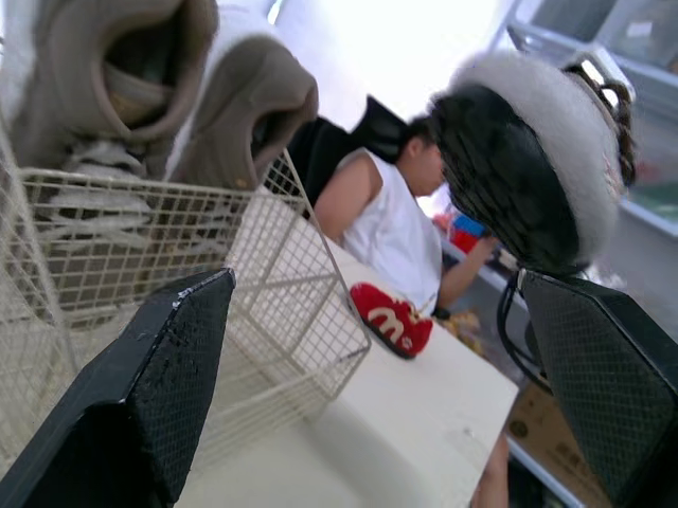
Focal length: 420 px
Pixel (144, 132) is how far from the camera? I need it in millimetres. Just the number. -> 242
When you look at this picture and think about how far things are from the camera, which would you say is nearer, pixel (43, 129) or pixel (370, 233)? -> pixel (43, 129)
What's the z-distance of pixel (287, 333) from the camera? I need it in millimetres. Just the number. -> 455
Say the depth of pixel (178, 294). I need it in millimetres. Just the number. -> 74
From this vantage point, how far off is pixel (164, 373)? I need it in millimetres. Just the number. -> 65
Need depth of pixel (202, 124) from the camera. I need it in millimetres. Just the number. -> 310
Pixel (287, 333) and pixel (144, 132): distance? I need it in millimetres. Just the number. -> 271
